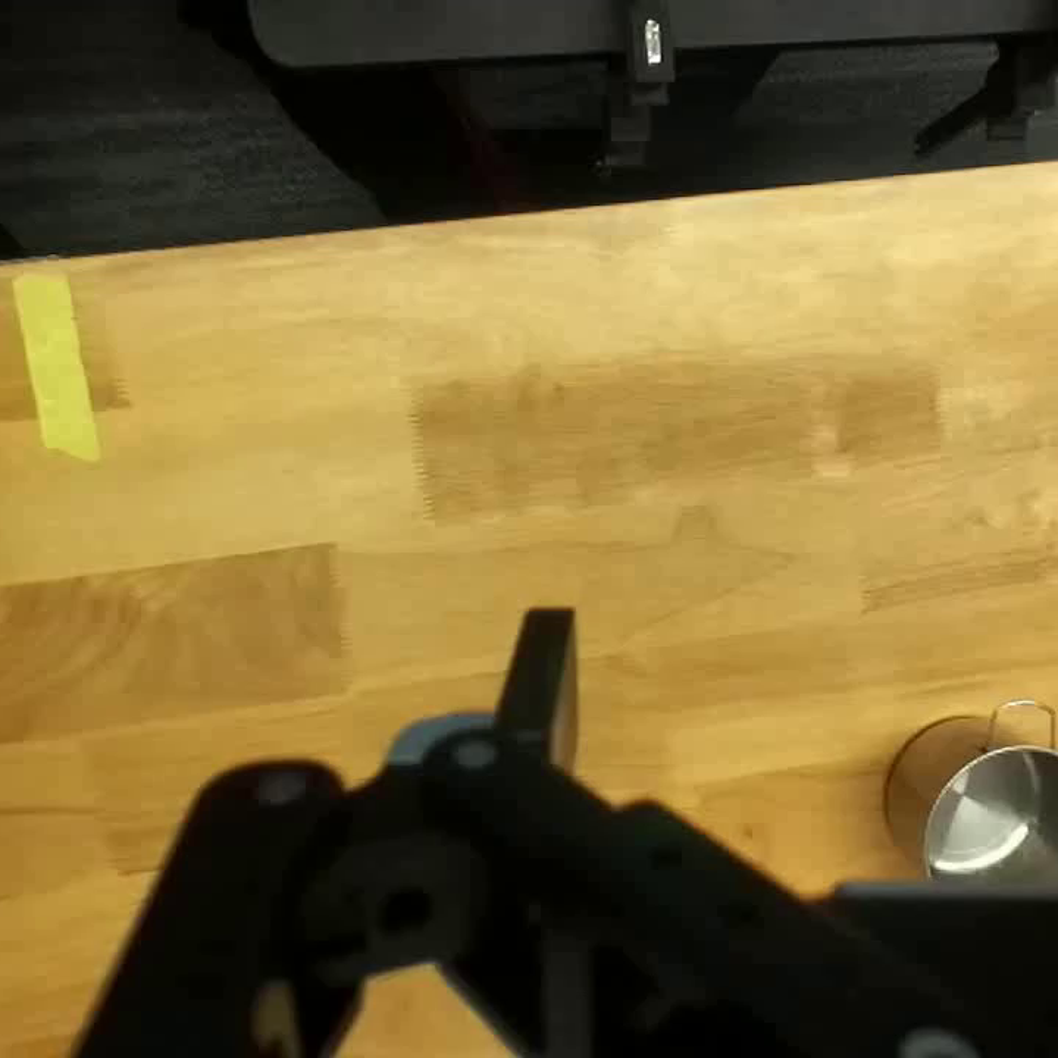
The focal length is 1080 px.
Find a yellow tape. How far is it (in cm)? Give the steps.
Position in the image: (58, 366)
Edges: (37, 274), (73, 457)
Apparent size = sqrt((73 - 37)^2 + (457 - 274)^2) = 187 px
Physical size ≈ 8.7 cm
Depth = focal length * physical size / apparent size = 1080 * 8.7 / 187 = 50.2 cm
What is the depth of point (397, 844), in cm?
11.0
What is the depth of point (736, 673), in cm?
56.8
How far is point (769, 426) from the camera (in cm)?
55.7
